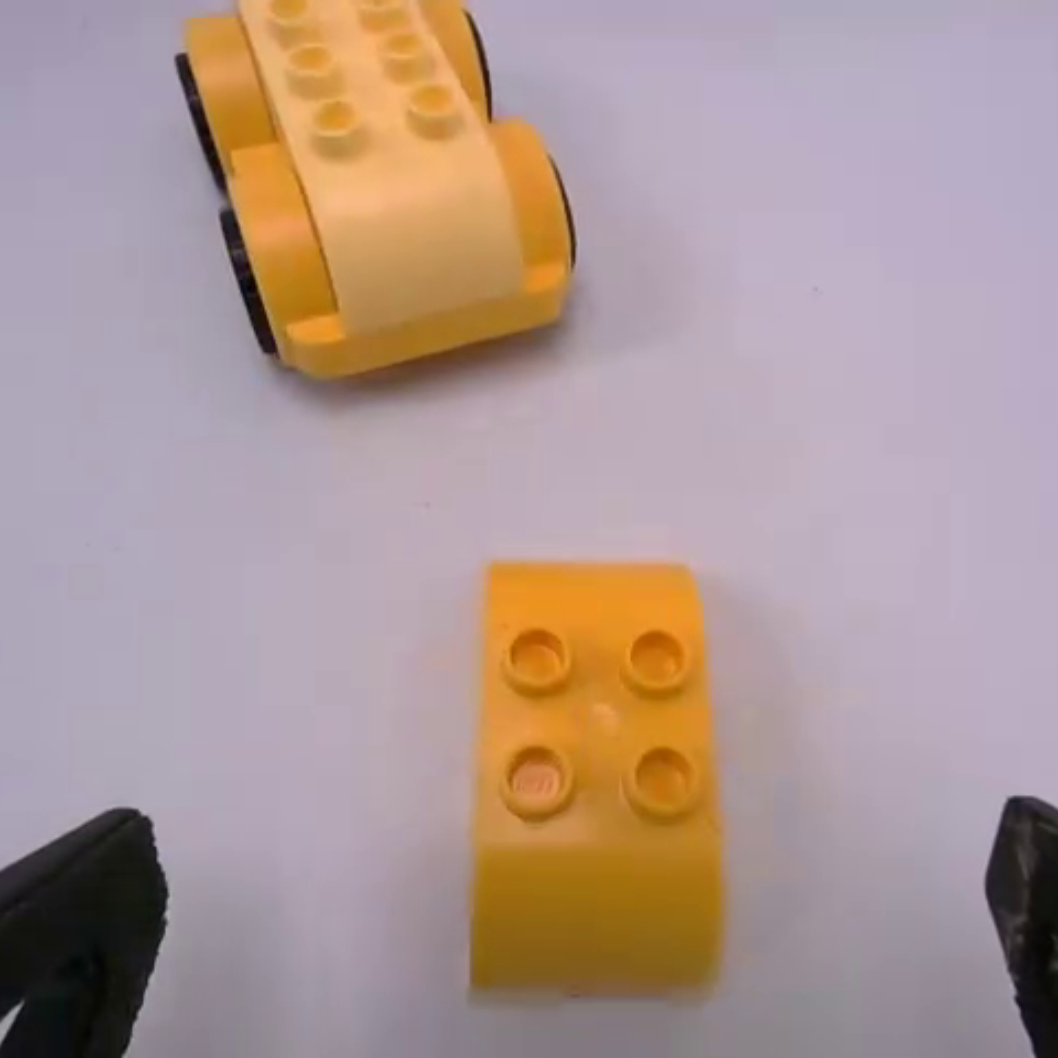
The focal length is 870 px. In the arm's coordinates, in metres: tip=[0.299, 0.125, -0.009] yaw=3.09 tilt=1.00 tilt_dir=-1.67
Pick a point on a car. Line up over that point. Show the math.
Car: at (389, 179)
Spot straight below the gripper: (565, 873)
Gap right in the picture ≈ -0.029 m
Gap up in the picture ≈ 0.103 m
Picture right, in the arm's axes = (cos(yaw), sin(yaw)) = (cos(3.09), sin(3.09)) = (-0.999, 0.052)
Picture up, in the arm's axes = (-sin(yaw), cos(yaw)) = (-0.052, -0.999)
Move = gap right × picture right + gap up × picture up = -0.029 × (-0.999, 0.052) + 0.103 × (-0.052, -0.999) = (0.024, -0.104) m
New position = tip + move = (0.299, 0.125) + (0.024, -0.104) = (0.323, 0.021) m
Length of the move = √(0.024² + (-0.104)²) = 0.107 m
Lined up before the move (within 0.02 m)? 0.107 ≥ 0.02, so no
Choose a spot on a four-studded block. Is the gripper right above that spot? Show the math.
Four-studded block: at (600, 776)
Spot straight below the gripper: (565, 873)
Gap right in the picture ≈ 0.004 m
Gap up in the picture ≈ 0.011 m
Picture right, in the arm's axes = (cos(yaw), sin(yaw)) = (cos(3.09), sin(3.09)) = (-0.999, 0.052)
Picture up, in the arm's axes = (-sin(yaw), cos(yaw)) = (-0.052, -0.999)
Move = gap right × picture right + gap up × picture up = 0.004 × (-0.999, 0.052) + 0.011 × (-0.052, -0.999) = (-0.005, -0.011) m
New position = tip + move = (0.299, 0.125) + (-0.005, -0.011) = (0.294, 0.114) m
Length of the move = √((-0.005)² + (-0.011)²) = 0.012 m
Lined up (within 0.02 m)? 0.012 < 0.02, so yes
